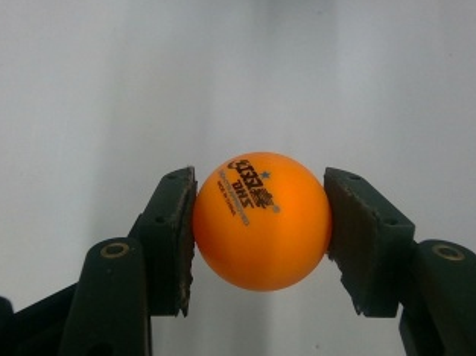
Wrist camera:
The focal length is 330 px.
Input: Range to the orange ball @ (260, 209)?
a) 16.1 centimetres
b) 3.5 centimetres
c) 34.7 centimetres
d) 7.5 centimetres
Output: d
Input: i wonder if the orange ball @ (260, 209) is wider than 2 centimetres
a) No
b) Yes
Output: b
